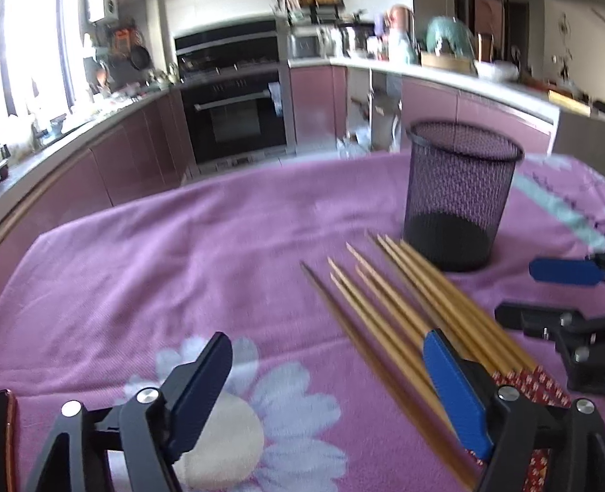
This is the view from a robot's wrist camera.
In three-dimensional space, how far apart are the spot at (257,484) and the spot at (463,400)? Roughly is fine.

About 0.10 meters.

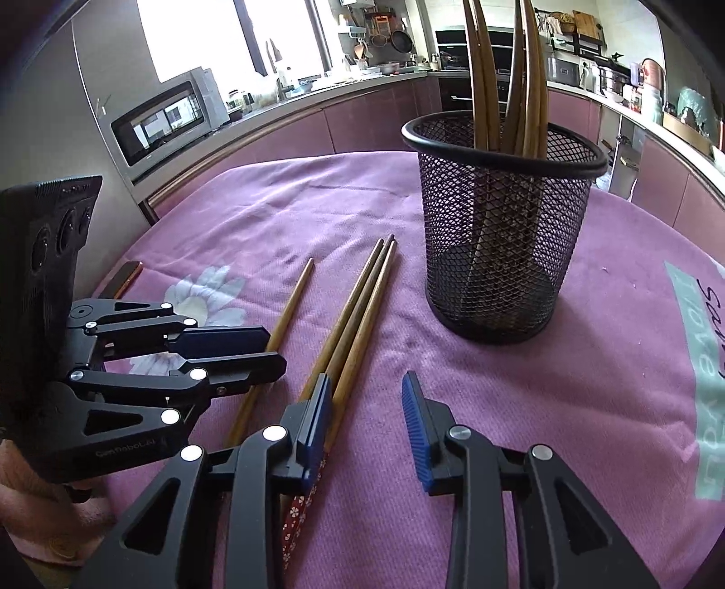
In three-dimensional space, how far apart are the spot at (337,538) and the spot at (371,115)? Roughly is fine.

About 1.48 meters.

